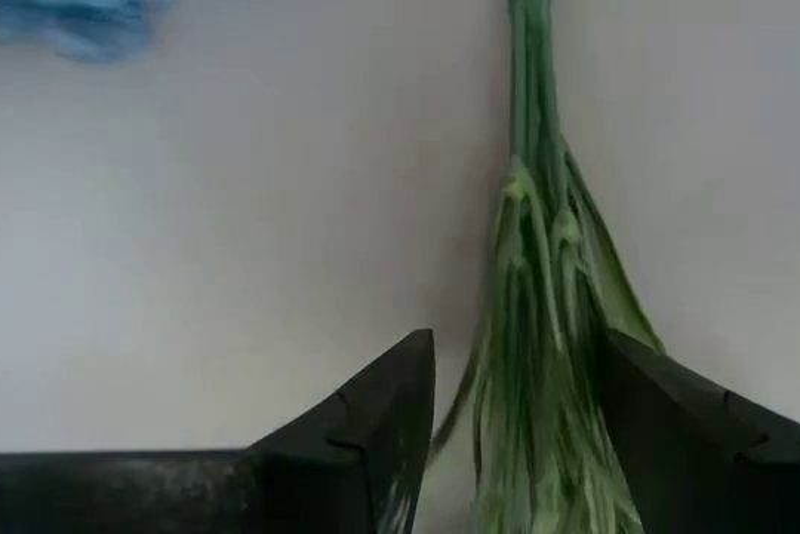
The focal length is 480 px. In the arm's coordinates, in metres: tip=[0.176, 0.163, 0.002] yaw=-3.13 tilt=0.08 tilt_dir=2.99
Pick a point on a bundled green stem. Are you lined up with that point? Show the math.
Bundled green stem: at (550, 481)
Spot straight below the gripper: (515, 351)
Offset right in the image: about 0.009 m
Offset up in the image: about -0.031 m
Image right, in the arm's axes = (cos(yaw), sin(yaw)) = (cos(-3.13), sin(-3.13)) = (-1.000, -0.012)
Image up, in the arm's axes = (-sin(yaw), cos(yaw)) = (0.012, -1.000)
Move = offset right * image right + offset up * image up = 0.009 * (-1.000, -0.012) + (-0.031) * (0.012, -1.000) = (-0.009, 0.031) m
New position = tip + move = (0.176, 0.163) + (-0.009, 0.031) = (0.167, 0.194) m
Distance to move = sqrt((-0.009)^2 + 0.031^2) = 0.032 m
Lined up (within 0.02 m)? 0.032 >= 0.02, so no
